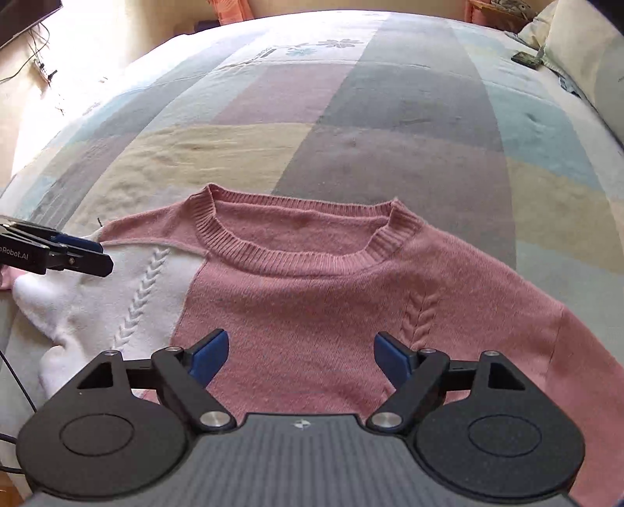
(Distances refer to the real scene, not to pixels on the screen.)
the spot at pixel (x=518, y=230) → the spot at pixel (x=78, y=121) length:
43.9 in
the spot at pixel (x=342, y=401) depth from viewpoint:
6.8 in
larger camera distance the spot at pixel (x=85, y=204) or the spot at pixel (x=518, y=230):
the spot at pixel (x=85, y=204)
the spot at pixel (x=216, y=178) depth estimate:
12.6 in
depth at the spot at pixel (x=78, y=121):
25.6 in
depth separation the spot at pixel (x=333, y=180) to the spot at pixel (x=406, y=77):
4.1 in
